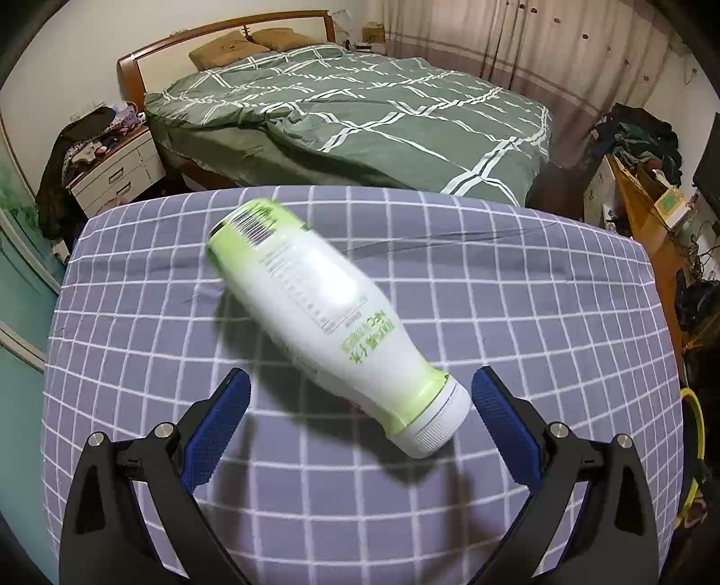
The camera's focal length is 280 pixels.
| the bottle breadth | 48 millimeters |
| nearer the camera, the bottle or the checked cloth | The bottle |
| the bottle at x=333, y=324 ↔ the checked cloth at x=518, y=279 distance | 145 millimeters |
